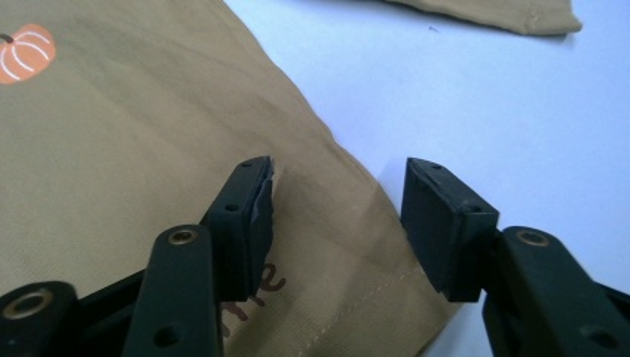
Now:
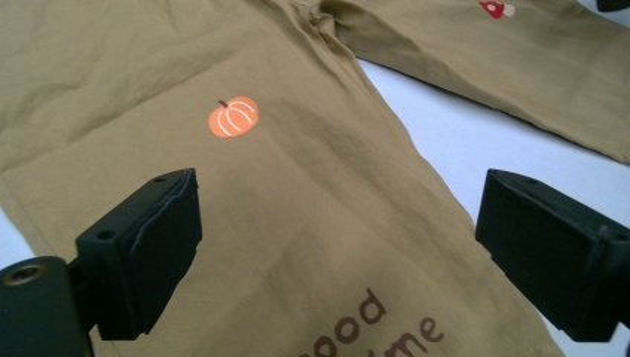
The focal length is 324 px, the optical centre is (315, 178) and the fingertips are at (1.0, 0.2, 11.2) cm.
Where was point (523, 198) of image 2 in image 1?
[422, 181]
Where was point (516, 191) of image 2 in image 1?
[419, 175]
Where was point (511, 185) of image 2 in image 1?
[418, 170]
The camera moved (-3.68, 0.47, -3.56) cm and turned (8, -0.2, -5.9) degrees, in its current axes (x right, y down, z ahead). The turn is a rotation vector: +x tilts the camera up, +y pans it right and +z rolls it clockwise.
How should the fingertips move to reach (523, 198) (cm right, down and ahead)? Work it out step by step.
In image 1: (422, 181)
Lens distortion: small
Corrected for the turn = (422, 181) rotated by (-8, 0.2, 5.9) degrees = (421, 238)
Parallax in x = 421 − 523 = -102 px
Pixels from centre = 421 − 315 = 106 px
Depth = (focal length × move right − pixels from centre × move ahead) / parallax = (324 × (-3.68) − 106 × (-3.56)) / (-102) = (-1192.32 − (-377.36)) / (-102) = -814.96 / (-102) = 8.0 cm
Right of the camera = (x − centre x) × depth / focal length = (523 − 315) × 8.0 / 324 = 5.1 cm
Down from the camera = (y − centre y) × depth / focal length = (198 − 178) × 8.0 / 324 = 0.5 cm
From the fingertips = (right, down, depth) − fingertips = (5.1, 0.5, 8.0) − (1.0, 0.2, 11.2) = (4.1, 0.3, -3.2) cm
Between the fingers? maybe
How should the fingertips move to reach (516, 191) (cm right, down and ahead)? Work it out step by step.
In image 1: (419, 175)
Lens distortion: small
Corrected for the turn = (419, 175) rotated by (-8, 0.2, 5.9) degrees = (419, 231)
Parallax in x = 419 − 516 = -97 px
Pixels from centre = 419 − 315 = 104 px
Depth = (focal length × move right − pixels from centre × move ahead) / parallax = (324 × (-3.68) − 104 × (-3.56)) / (-97) = (-1192.32 − (-370.24)) / (-97) = -822.08 / (-97) = 8.5 cm
Right of the camera = (x − centre x) × depth / focal length = (516 − 315) × 8.5 / 324 = 5.3 cm
Down from the camera = (y − centre y) × depth / focal length = (191 − 178) × 8.5 / 324 = 0.3 cm
From the fingertips = (right, down, depth) − fingertips = (5.3, 0.3, 8.5) − (1.0, 0.2, 11.2) = (4.3, 0.1, -2.7) cm
Between the fingers? maybe
